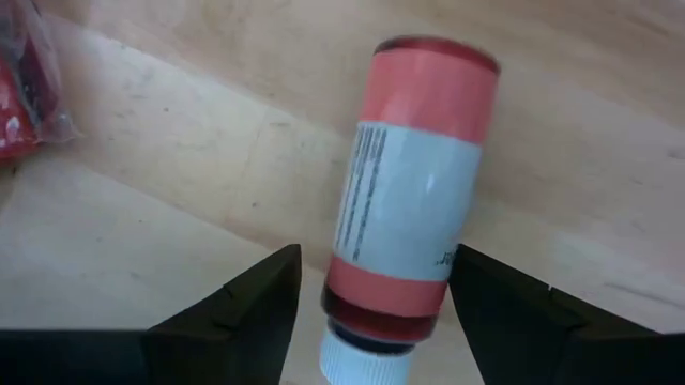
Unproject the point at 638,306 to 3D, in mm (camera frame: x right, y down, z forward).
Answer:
(99, 37, 116)

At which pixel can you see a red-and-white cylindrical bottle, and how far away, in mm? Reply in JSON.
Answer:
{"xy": [412, 203], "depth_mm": 85}

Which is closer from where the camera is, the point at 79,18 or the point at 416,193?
the point at 416,193

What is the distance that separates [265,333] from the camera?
0.072 meters

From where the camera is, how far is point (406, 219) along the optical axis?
0.086 m

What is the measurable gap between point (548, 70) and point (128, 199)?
149 millimetres

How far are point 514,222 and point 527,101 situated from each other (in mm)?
40

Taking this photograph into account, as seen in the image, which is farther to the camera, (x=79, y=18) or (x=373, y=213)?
(x=79, y=18)

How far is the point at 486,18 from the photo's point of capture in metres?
0.110

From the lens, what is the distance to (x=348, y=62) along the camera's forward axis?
0.114 meters

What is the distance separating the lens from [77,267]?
12.7cm

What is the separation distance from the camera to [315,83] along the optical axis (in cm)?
11.5

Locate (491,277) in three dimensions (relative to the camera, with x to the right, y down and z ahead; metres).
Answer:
(0.035, 0.019, 0.082)

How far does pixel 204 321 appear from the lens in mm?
60

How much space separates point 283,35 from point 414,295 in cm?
9.1

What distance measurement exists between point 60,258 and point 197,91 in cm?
8.1

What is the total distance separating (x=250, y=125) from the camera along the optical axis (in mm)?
118
